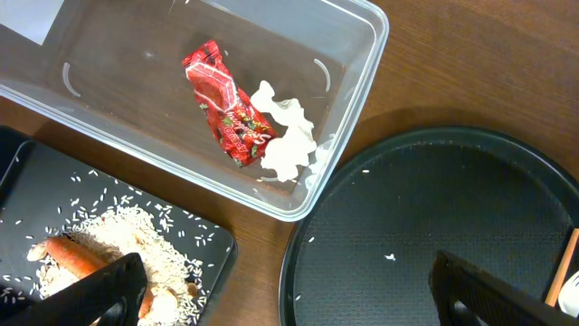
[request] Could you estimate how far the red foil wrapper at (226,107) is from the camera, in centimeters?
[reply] 31.1 centimeters
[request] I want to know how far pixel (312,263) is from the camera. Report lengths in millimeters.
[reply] 316 millimeters
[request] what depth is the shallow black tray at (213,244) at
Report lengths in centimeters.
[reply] 31.3 centimeters
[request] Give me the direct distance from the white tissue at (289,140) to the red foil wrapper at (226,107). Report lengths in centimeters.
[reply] 7.9 centimeters
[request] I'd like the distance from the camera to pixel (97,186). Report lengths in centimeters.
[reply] 30.8 centimeters
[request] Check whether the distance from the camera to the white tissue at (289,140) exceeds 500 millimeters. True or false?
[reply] false
